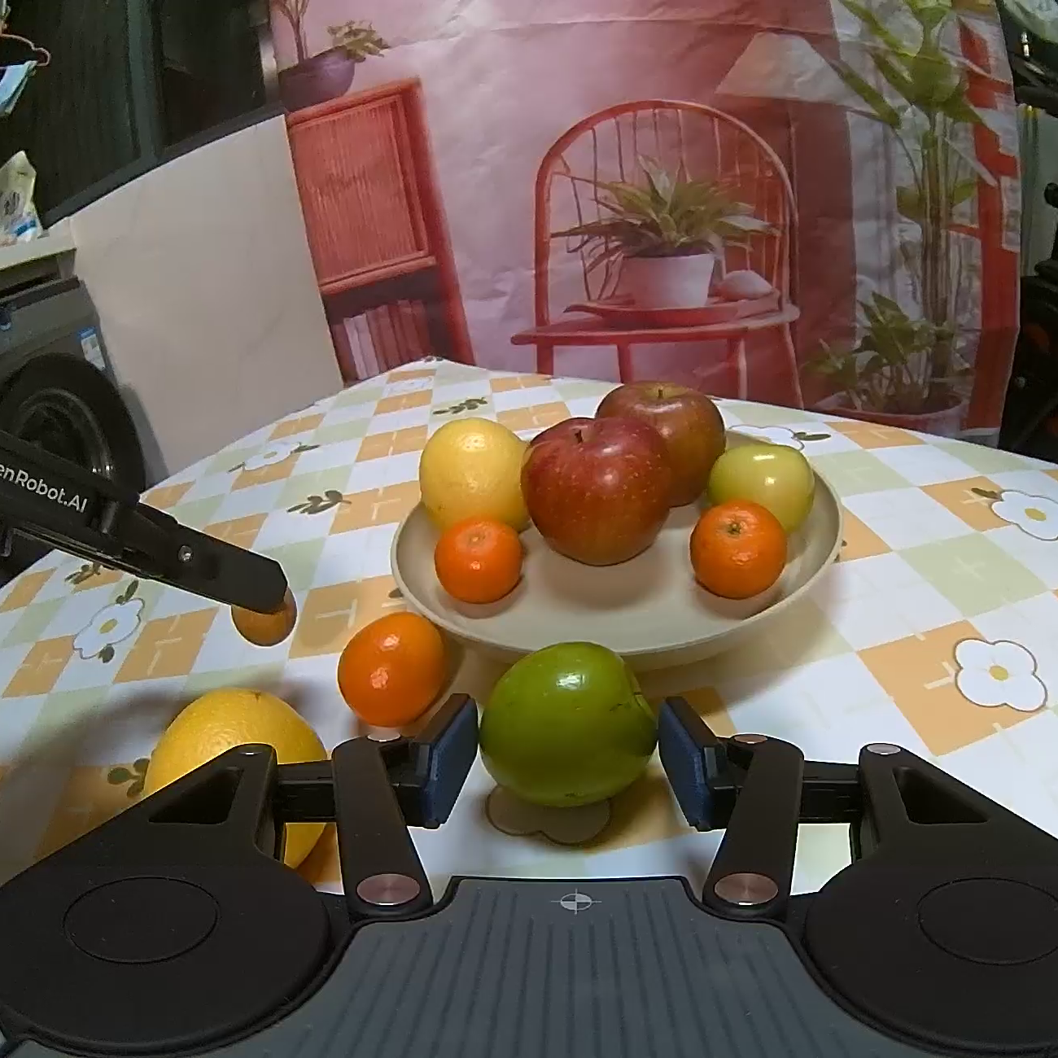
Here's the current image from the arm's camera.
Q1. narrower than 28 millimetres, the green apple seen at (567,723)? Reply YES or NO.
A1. NO

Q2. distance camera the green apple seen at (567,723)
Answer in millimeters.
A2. 133 millimetres

